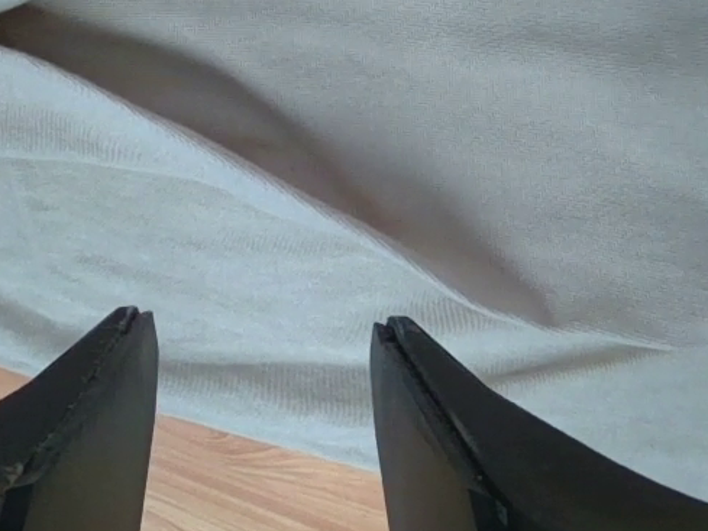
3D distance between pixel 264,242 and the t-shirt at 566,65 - 10.2 cm
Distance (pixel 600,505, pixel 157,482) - 31.5 cm
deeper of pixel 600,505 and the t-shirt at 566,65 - the t-shirt at 566,65
